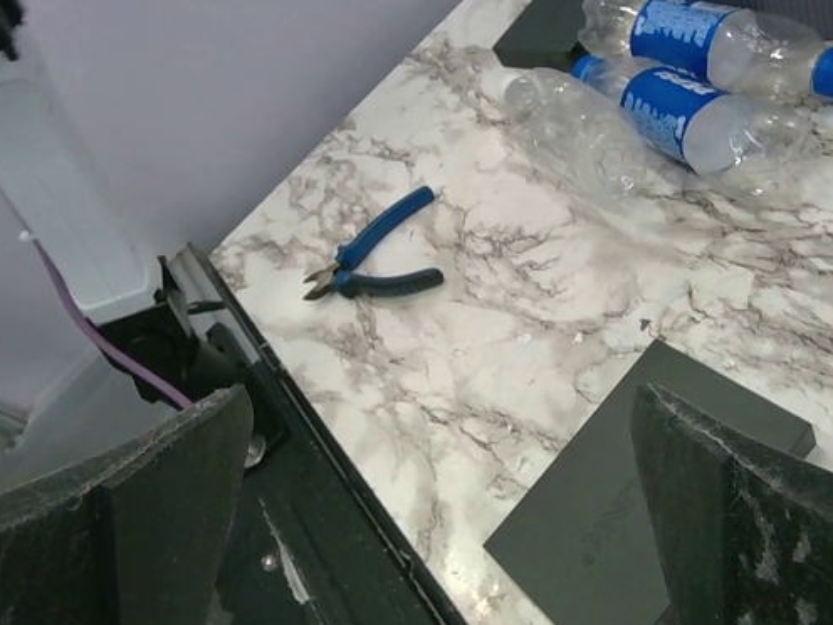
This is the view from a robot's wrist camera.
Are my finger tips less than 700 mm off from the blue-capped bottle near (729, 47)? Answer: Yes
